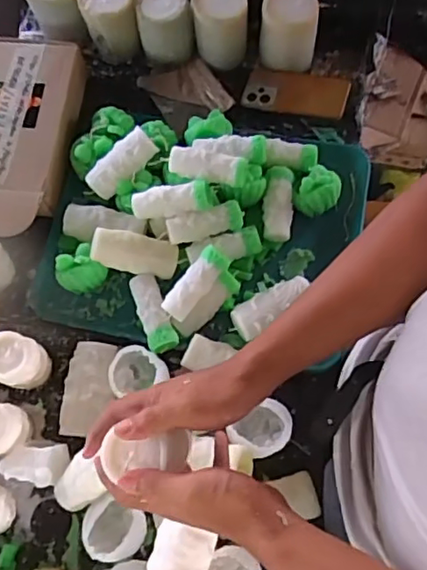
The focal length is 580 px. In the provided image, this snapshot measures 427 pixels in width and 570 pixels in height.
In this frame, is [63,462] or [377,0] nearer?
[63,462]

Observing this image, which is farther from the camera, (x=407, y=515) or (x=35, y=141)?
(x=35, y=141)

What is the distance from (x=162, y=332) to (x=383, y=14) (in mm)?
619

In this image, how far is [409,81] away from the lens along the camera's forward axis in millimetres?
1255

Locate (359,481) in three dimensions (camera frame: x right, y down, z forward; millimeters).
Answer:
(138, 185, 562)

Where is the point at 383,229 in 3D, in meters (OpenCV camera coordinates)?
(0.143, -0.048, 0.489)

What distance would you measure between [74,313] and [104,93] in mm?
337

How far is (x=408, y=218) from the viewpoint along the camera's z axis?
482mm

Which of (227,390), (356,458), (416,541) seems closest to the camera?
(416,541)

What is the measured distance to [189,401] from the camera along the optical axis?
0.481 meters

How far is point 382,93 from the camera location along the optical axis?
1243mm

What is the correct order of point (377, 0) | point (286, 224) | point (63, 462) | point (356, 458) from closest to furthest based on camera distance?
point (356, 458) < point (63, 462) < point (286, 224) < point (377, 0)

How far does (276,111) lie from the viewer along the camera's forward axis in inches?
34.93

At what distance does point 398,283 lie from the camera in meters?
0.489

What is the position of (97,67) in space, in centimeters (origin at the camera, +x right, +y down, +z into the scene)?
(-18.8, -35.5, 92.9)

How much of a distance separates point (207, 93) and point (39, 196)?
1.002ft

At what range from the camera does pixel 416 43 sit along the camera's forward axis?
3.088 ft

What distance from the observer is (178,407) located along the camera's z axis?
48.1 cm

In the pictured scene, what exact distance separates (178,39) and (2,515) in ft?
2.254

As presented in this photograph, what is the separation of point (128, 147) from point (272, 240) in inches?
9.24

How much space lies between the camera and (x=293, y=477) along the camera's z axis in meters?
0.720

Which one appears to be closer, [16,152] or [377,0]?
[16,152]

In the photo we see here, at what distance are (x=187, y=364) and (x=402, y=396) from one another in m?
0.363
